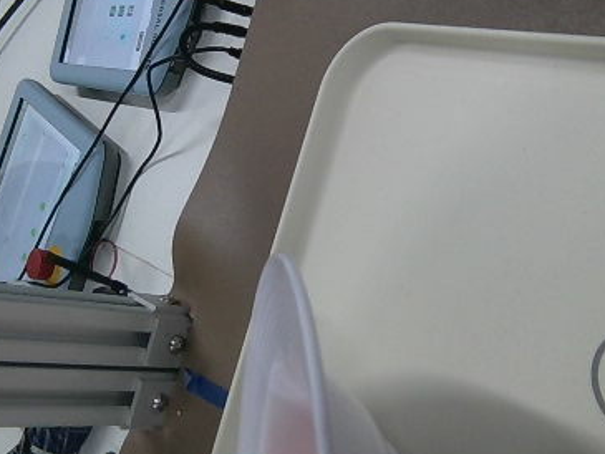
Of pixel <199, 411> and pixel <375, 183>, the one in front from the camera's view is pixel <375, 183>.
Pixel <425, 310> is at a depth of thirty-one centimetres.
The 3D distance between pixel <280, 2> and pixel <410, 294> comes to eighteen centimetres.
